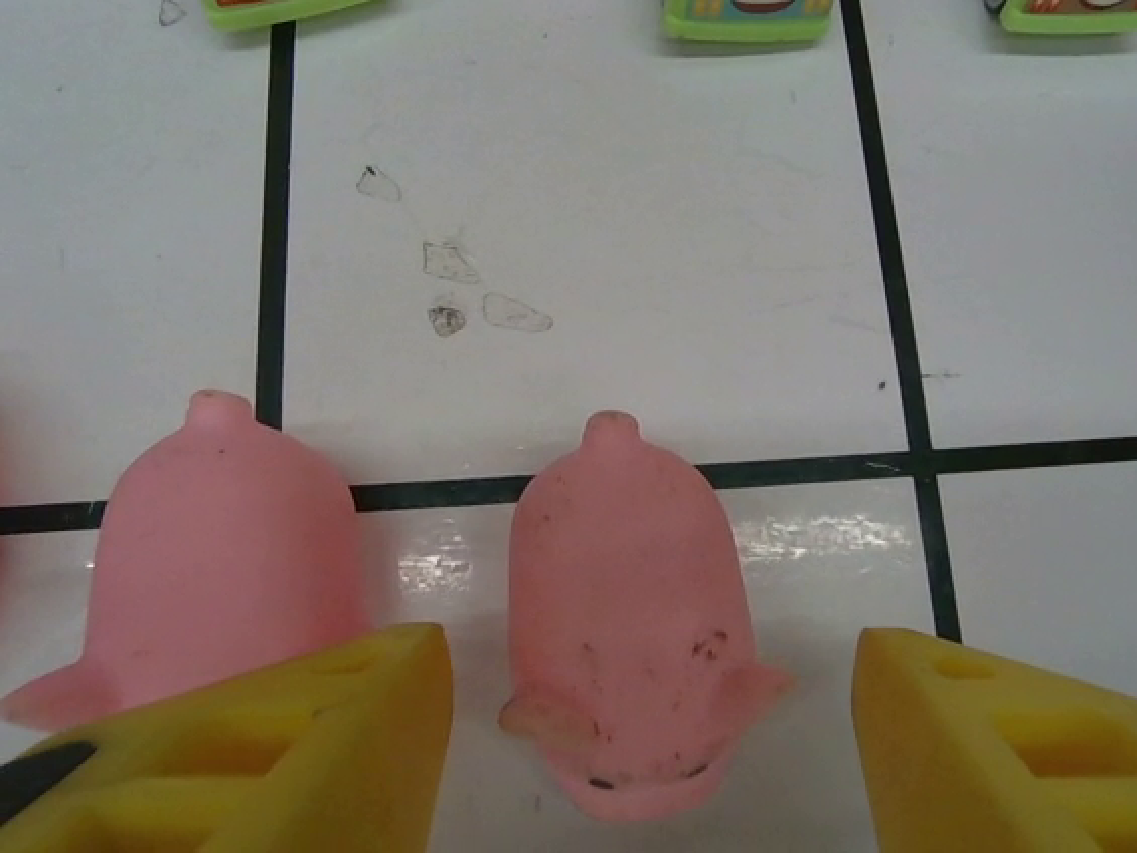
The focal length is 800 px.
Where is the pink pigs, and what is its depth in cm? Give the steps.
Location: (634, 632)
Endpoints: (514, 515), (739, 740)
Size in the image = sqrt((739 - 514)^2 + (740 - 515)^2) = 318 px
Physical size ≈ 3.8 cm
Distance = focal length * physical size / size in the image = 800 * 3.8 / 318 = 9.6 cm
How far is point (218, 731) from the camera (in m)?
0.071
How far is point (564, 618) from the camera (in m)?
0.093
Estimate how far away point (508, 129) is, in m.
0.133
